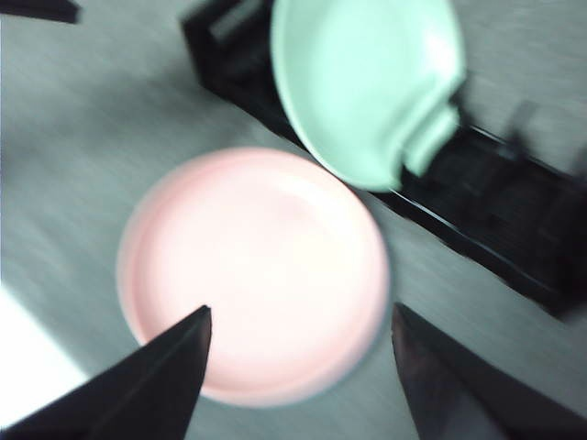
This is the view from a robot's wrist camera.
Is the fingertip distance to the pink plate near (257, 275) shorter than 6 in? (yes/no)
No
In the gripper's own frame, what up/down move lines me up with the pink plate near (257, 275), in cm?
The up/down offset of the pink plate near (257, 275) from the tool axis, in the gripper frame, is 9.8 cm down.
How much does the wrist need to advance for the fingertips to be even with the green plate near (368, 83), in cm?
About 27.4 cm, forward only.
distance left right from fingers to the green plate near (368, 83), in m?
0.058 m to the right to line up with the green plate near (368, 83).
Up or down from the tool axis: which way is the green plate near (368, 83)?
In gripper coordinates, pointing straight at the green plate near (368, 83) requires the gripper to move up.
